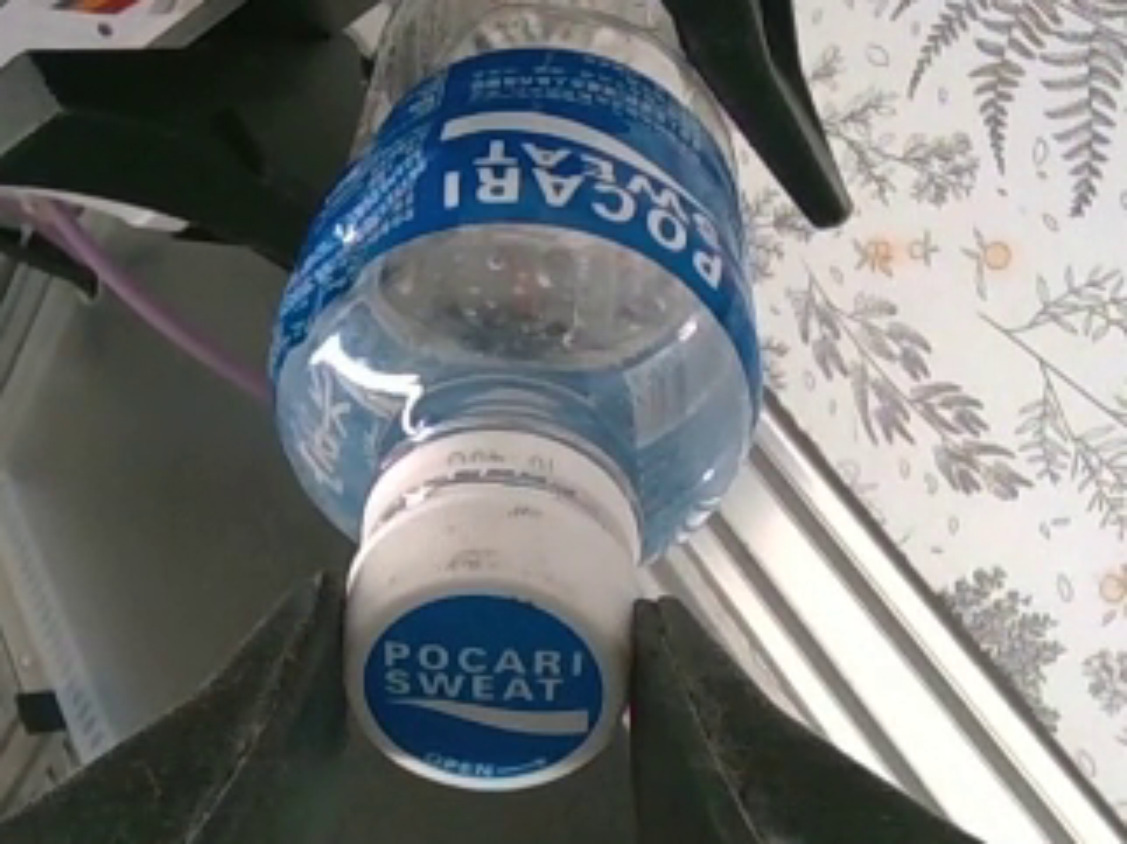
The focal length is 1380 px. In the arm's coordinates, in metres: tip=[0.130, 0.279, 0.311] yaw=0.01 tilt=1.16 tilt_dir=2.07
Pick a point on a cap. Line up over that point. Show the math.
Cap: at (477, 670)
Spot straight below the gripper: (494, 612)
Error right in the picture ≈ 0.008 m
Error up in the picture ≈ -0.005 m
Picture right, in the arm's axes = (cos(yaw), sin(yaw)) = (cos(0.01), sin(0.01)) = (1.000, 0.010)
Picture up, in the arm's axes = (-sin(yaw), cos(yaw)) = (-0.010, 1.000)
Move = error right · picture right + error up · picture up = 0.008 · (1.000, 0.010) + (-0.005) · (-0.010, 1.000) = (0.008, -0.005) m
New position = tip + move = (0.130, 0.279) + (0.008, -0.005) = (0.138, 0.274) m
Distance to move = √(0.008² + (-0.005)²) = 0.009 m
Lined up before moving (within 0.02 m)? 0.009 < 0.02, so yes
